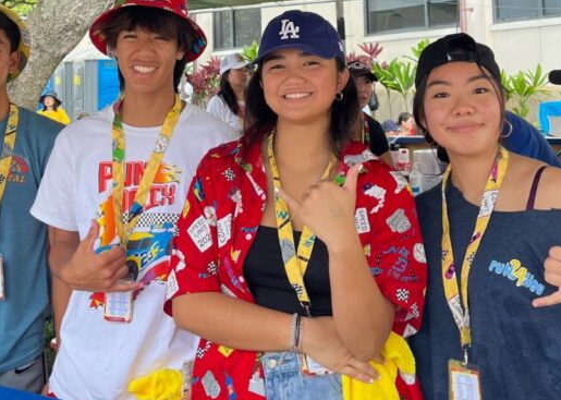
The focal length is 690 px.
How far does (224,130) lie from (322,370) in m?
0.84

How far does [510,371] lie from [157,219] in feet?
3.23

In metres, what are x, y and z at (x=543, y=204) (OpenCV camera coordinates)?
(0.59, 0.01, 1.60)

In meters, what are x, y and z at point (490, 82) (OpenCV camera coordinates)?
(0.53, -0.30, 1.79)

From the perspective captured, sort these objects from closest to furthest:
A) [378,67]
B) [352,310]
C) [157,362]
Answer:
[352,310], [157,362], [378,67]

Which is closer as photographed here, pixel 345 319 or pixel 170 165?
pixel 345 319

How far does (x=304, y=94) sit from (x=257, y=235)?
38cm

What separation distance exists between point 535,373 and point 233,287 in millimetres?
703

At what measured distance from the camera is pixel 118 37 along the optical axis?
208cm

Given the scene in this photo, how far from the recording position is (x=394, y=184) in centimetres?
167

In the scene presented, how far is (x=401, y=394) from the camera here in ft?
5.32

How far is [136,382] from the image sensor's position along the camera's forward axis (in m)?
1.81

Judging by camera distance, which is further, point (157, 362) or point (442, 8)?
point (442, 8)

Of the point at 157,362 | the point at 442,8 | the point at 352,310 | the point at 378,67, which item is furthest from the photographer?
the point at 442,8

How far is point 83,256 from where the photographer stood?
1.79 metres

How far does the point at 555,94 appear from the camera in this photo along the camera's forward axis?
13835 millimetres

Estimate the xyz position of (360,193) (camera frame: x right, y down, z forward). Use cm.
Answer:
(19, -1, 164)

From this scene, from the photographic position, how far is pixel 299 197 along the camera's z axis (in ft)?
5.66

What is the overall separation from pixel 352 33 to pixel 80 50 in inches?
295

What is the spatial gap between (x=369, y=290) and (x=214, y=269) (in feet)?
1.35

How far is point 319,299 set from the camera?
1.59 meters

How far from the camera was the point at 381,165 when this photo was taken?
67.1 inches
